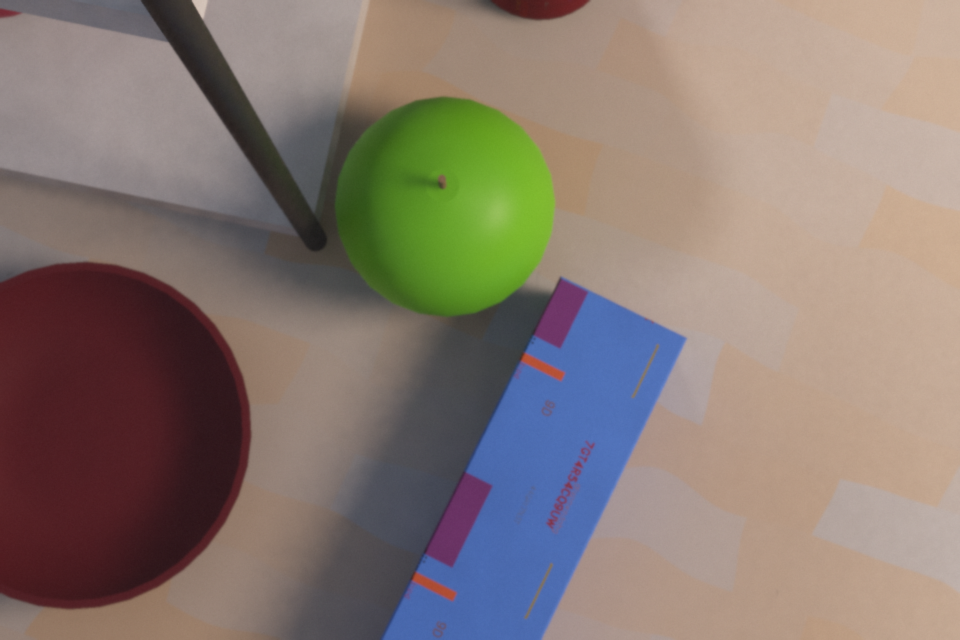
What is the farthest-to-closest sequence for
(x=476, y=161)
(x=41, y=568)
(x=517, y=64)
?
(x=517, y=64) > (x=41, y=568) > (x=476, y=161)

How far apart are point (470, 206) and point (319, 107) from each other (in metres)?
0.087

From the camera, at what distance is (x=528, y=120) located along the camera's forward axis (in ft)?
1.822

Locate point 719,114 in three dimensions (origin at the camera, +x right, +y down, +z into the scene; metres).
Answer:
(0.088, -0.075, 0.555)

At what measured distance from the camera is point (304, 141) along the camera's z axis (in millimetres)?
537

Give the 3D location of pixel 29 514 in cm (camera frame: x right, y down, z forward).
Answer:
(-15.8, 6.8, 53.3)

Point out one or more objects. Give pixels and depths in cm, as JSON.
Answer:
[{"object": "bowl", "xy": [111, 434], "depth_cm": 53.7}]

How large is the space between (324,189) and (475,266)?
85mm

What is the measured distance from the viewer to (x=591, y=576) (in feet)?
1.755

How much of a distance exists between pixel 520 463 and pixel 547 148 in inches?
4.83

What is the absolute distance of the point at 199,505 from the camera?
52.5 cm

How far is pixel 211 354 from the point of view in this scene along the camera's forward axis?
20.72 inches

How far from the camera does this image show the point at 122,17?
12.20 inches

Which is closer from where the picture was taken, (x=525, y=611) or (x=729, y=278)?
(x=525, y=611)

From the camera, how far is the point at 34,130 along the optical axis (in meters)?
0.538

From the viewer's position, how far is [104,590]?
0.513m

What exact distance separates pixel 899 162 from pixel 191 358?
265 millimetres

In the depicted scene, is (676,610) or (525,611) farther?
(676,610)
